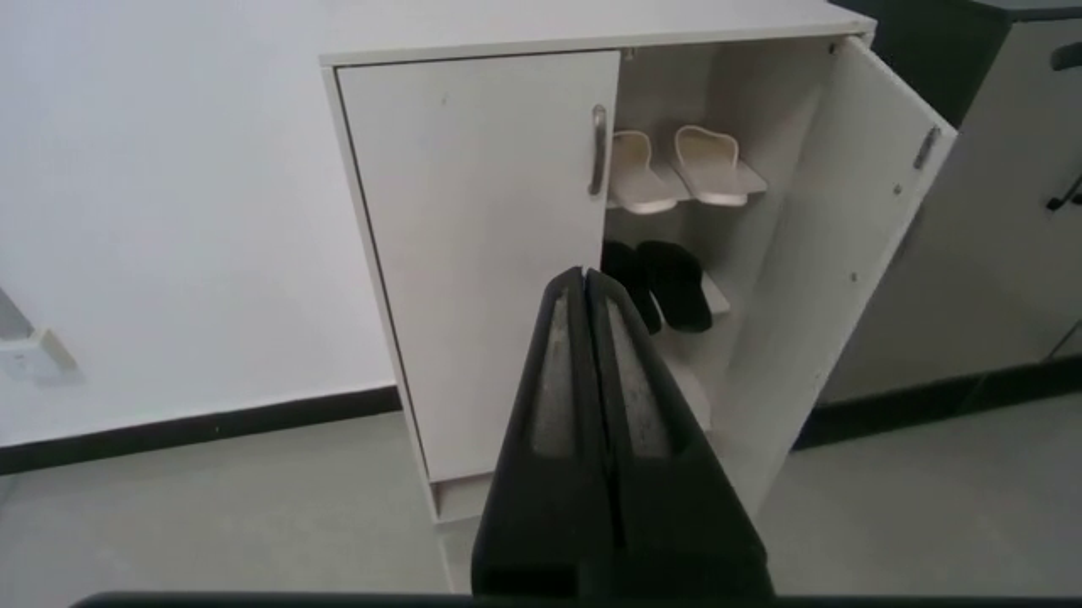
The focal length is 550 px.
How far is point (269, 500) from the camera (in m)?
1.103
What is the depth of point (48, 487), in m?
1.111
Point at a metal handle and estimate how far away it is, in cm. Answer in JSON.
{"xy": [599, 108], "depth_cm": 58.0}
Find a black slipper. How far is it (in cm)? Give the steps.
Location: (673, 271)
Edges: (653, 293), (700, 277)
Size in pixels = sqrt((700 - 653)^2 + (293 - 277)^2) = 50 px
Real size: about 9.1 cm
Depth = focal length * real size / size in pixels = 550 * 9.1 / 50 = 100.1 cm
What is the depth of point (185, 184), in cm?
84.4
